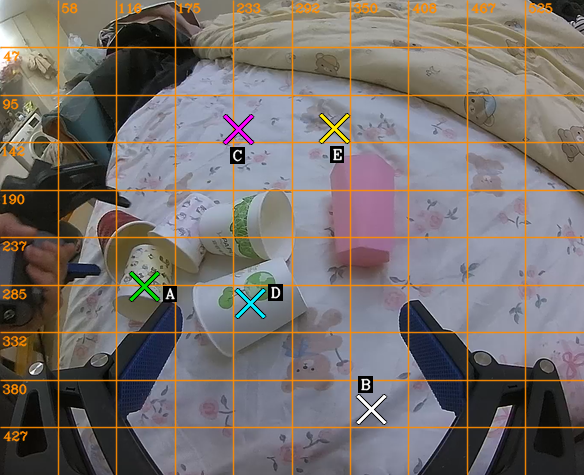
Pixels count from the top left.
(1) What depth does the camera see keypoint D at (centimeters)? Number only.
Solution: 19.2
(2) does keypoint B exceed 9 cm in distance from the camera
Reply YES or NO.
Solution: YES
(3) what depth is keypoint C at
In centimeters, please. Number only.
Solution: 42.0
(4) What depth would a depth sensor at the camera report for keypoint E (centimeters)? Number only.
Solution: 35.5
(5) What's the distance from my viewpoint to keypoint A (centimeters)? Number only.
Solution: 22.3
